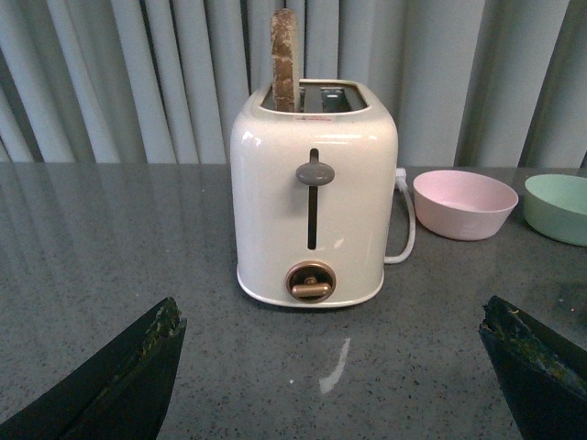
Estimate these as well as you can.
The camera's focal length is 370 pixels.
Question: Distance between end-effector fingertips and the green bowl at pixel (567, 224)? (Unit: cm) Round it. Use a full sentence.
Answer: From the end effector fingertips to the green bowl at pixel (567, 224) it is 42 cm.

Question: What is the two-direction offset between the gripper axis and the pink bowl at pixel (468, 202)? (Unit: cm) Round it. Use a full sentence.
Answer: Aligning the claw with the pink bowl at pixel (468, 202) in the gripper's frame takes 22 cm right and 14 cm down.

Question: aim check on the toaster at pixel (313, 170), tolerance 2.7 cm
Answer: Yep

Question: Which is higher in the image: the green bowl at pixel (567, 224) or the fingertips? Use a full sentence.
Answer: The green bowl at pixel (567, 224) is higher in the image.

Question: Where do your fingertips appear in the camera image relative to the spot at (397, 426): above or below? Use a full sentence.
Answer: The fingertips appear above the spot at (397, 426) in the camera image.

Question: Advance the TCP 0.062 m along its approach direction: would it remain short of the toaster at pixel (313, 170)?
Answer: Yep

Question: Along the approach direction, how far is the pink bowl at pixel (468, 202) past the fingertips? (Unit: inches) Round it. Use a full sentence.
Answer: Counting only the direction the gripper points, the pink bowl at pixel (468, 202) is ahead of the jaw tips by 14 in.

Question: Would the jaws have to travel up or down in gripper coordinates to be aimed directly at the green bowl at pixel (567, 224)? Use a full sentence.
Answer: In the gripper frame, the vertical direction toward the green bowl at pixel (567, 224) is down.

